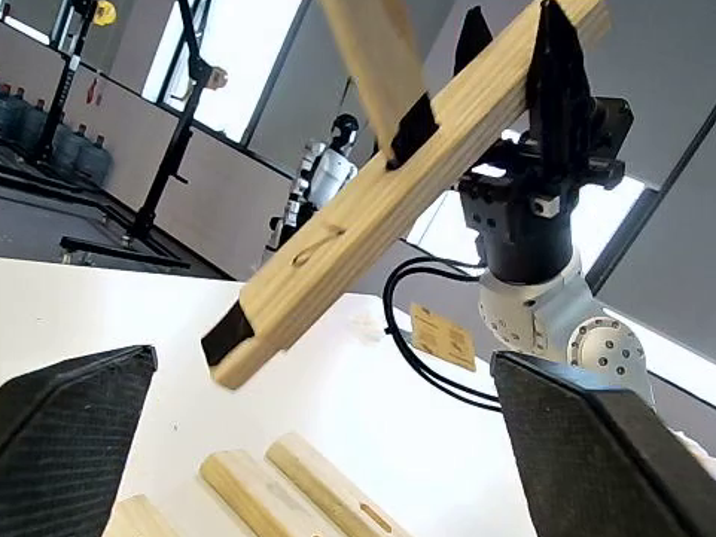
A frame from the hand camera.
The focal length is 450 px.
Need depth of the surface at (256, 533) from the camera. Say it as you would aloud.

Eleven inches

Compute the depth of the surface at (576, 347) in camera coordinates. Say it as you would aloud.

Twelve inches

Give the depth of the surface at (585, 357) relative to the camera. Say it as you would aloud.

Eleven inches

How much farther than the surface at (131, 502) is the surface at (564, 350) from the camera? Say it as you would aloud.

Three inches

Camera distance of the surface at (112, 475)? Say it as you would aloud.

Three inches

